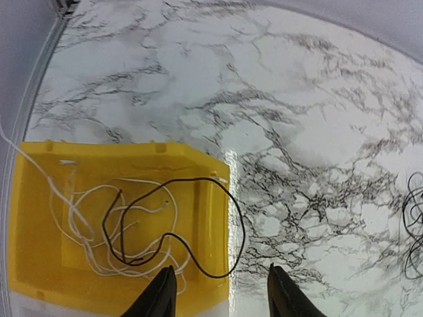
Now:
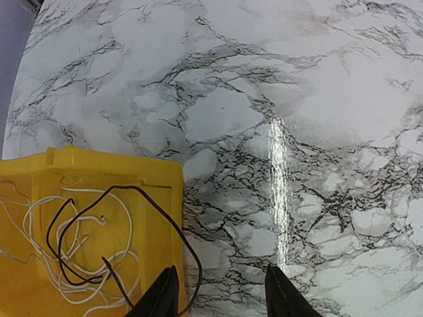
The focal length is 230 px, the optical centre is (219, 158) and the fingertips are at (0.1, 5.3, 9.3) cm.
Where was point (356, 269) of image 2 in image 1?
[330, 248]
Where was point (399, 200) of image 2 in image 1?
[355, 203]
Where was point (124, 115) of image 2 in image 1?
[171, 128]
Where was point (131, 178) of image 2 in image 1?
[206, 171]
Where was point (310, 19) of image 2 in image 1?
[303, 79]
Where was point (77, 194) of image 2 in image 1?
[132, 184]
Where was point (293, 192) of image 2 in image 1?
[290, 193]
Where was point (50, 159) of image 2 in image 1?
[161, 148]
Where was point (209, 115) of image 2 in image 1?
[237, 137]
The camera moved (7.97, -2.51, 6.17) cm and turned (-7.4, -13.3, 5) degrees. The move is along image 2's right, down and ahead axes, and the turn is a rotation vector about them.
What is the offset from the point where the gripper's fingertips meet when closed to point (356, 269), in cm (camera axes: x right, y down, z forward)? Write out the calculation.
Same point in image 1: (330, 248)
Lens distortion: too large to triangulate
Depth ≈ 14.4 cm
Right of the camera ≈ 10.7 cm
Down from the camera ≈ 8.7 cm
Offset = (right, down, depth) - fingertips = (10.7, 8.7, 14.4) - (0.1, 5.3, 9.3) = (10.6, 3.4, 5.1) cm
Between the fingers? no
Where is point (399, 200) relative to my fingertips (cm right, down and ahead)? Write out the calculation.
Same point in image 1: (355, 203)
Lens distortion: too large to triangulate
Depth ≈ 14.7 cm
Right of the camera ≈ 14.8 cm
Down from the camera ≈ 3.4 cm
Offset = (right, down, depth) - fingertips = (14.8, 3.4, 14.7) - (0.1, 5.3, 9.3) = (14.7, -1.9, 5.4) cm
Between the fingers? no
